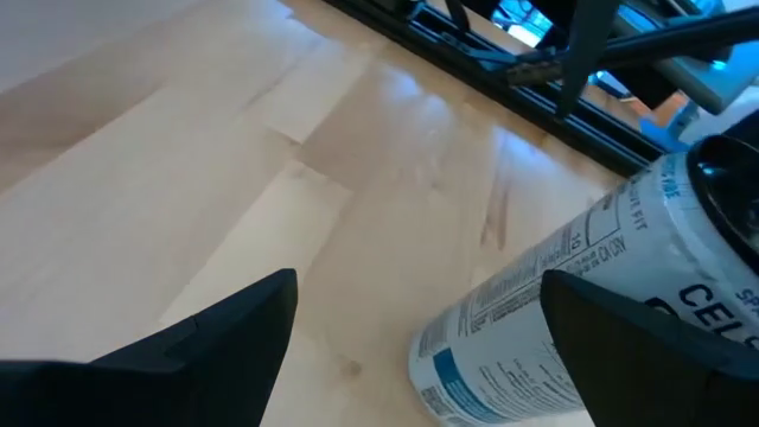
The can lies roughly 6.2cm from the fingertips.
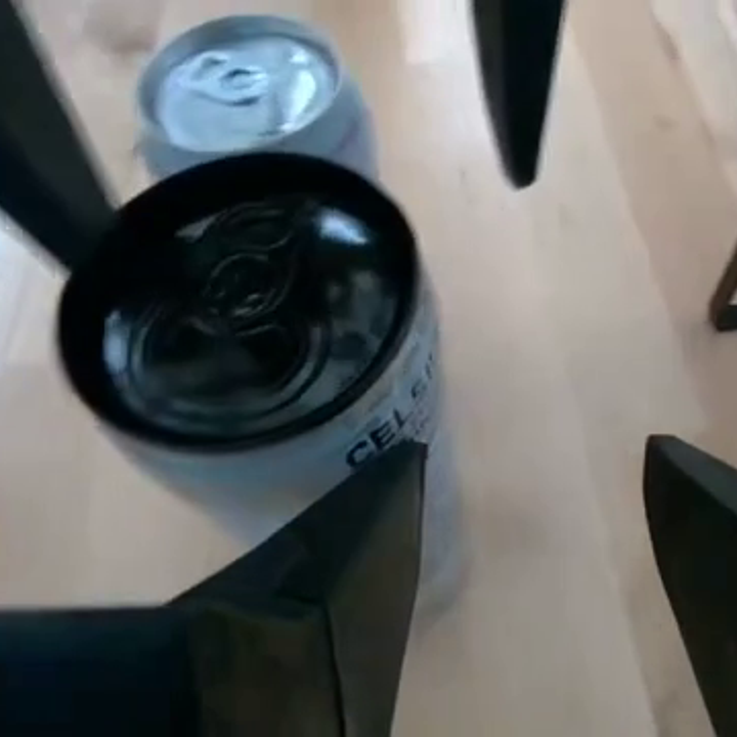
The silver can located at x=248, y=89 lies roughly 12.7cm from the fingertips.
